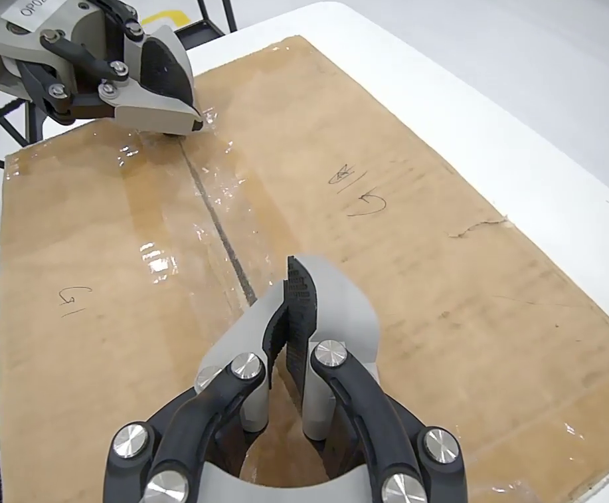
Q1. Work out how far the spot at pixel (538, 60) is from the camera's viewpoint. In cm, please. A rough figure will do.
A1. 152 cm

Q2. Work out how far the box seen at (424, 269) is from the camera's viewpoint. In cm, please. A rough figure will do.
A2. 14 cm

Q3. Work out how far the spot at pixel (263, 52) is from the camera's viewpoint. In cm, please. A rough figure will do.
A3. 25 cm

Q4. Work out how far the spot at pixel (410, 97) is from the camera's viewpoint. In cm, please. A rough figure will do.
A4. 46 cm

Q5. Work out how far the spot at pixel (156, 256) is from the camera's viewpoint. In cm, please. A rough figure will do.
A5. 16 cm

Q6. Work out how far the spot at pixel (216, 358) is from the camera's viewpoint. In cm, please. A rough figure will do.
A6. 9 cm

